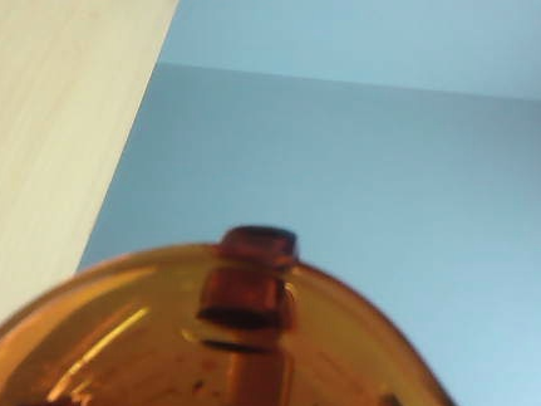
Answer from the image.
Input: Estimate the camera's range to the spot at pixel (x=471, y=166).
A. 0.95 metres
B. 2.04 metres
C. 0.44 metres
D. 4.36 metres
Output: B.
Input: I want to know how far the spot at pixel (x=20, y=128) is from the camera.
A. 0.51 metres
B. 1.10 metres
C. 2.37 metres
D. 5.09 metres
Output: A.
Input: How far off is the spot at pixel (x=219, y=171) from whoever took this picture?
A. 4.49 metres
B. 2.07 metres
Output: B.
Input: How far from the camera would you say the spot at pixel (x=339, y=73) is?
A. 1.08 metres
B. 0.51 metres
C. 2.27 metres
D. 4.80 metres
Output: C.
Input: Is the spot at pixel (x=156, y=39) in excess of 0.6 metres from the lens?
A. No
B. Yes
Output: B.
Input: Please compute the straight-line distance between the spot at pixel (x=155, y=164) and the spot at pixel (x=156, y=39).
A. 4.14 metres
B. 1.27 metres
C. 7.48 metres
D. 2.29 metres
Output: B.
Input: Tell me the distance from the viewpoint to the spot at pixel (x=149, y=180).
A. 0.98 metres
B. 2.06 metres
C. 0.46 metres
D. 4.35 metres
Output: B.
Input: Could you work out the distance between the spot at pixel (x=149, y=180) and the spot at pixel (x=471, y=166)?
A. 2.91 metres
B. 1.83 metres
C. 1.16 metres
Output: C.
